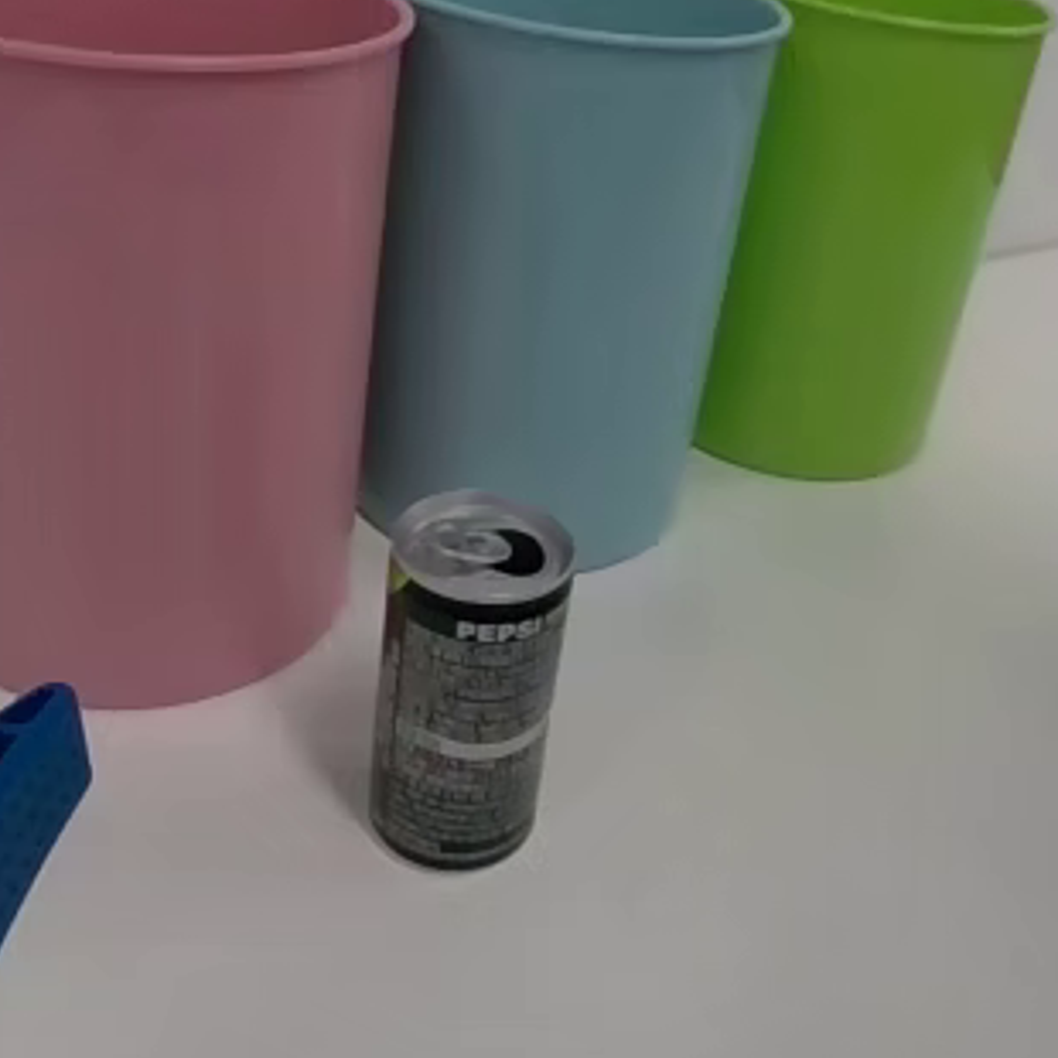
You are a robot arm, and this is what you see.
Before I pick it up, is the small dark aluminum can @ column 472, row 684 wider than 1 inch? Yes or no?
Yes
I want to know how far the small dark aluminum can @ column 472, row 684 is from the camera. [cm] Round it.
Estimated at 37 centimeters.
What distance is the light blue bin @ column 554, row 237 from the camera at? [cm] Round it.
About 48 centimeters from the camera.
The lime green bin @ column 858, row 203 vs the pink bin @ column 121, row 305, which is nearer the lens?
The pink bin is closest.
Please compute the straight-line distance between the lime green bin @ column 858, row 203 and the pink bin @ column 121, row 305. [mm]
The distance is about 324 millimeters.
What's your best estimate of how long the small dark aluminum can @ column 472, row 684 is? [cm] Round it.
11 centimeters end to end.
